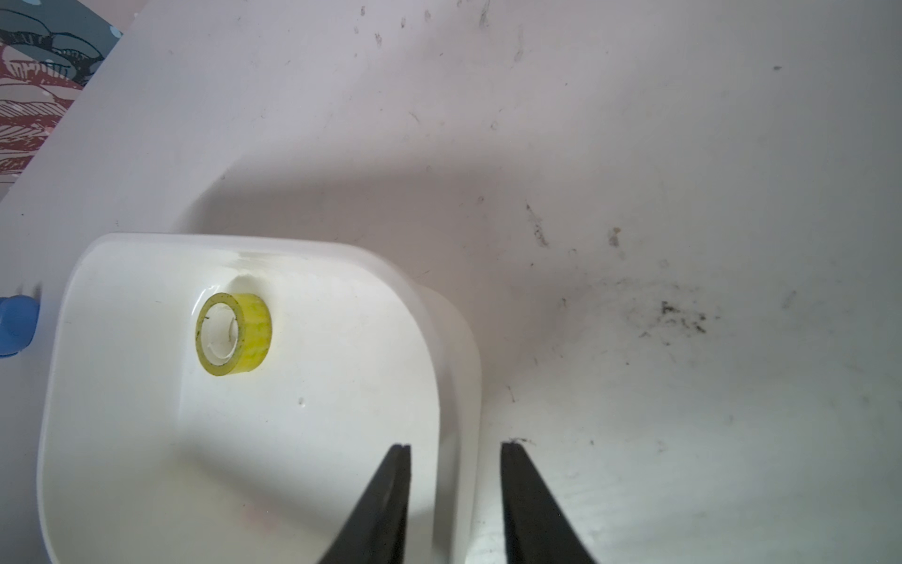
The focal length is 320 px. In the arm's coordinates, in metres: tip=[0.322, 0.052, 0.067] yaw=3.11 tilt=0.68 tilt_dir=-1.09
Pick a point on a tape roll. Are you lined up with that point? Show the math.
Tape roll: pixel (221, 341)
Going straight down, the gripper lands at: (454, 459)
Error right in the picture ~ -0.183 m
Error up in the picture ~ 0.023 m
Picture right, in the arm's axes = (cos(yaw), sin(yaw)) = (cos(3.11), sin(3.11)) = (-1.000, 0.032)
Picture up, in the arm's axes = (-sin(yaw), cos(yaw)) = (-0.032, -1.000)
Move = error right * picture right + error up * picture up = -0.183 * (-1.000, 0.032) + 0.023 * (-0.032, -1.000) = (0.182, -0.029) m
New position = tip + move = (0.322, 0.052) + (0.182, -0.029) = (0.504, 0.023) m
Distance to move = sqrt(0.182**2 + (-0.029)**2) = 0.184 m
Lined up (within 0.02 m)? 0.184 >= 0.02, so no
